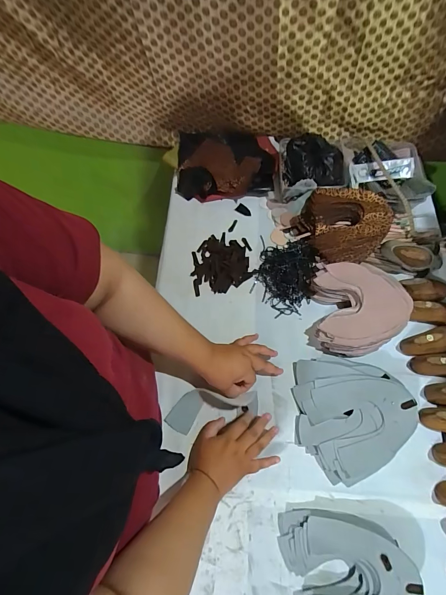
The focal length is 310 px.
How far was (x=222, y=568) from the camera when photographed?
507mm

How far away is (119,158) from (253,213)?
24.21 inches

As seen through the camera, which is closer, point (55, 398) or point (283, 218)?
point (55, 398)

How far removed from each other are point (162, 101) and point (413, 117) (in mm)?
664

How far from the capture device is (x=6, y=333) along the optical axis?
214 mm

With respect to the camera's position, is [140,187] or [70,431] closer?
[70,431]

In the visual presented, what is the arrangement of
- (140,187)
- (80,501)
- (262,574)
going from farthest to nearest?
(140,187) → (262,574) → (80,501)

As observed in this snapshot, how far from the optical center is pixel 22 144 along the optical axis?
1.12 meters

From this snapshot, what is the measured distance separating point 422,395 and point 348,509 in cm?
26.7

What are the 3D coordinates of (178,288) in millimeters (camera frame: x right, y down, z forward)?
(-101, -21, 701)

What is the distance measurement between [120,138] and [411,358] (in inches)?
39.62

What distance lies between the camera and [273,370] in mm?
611

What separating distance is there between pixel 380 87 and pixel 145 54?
22.13 inches

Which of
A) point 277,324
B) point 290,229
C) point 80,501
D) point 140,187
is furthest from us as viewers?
point 140,187

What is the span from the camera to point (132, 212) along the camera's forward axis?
137.8cm

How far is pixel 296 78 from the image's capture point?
2.349 feet

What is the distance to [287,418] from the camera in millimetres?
597

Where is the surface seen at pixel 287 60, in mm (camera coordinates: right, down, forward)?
(146, -537, 695)

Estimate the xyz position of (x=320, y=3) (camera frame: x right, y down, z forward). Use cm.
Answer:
(19.0, -57.4, 59.8)

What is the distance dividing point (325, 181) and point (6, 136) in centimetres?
112.1

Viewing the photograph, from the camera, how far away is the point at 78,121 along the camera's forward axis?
92.8cm

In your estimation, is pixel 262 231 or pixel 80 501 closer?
pixel 80 501

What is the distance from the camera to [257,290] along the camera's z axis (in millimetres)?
704
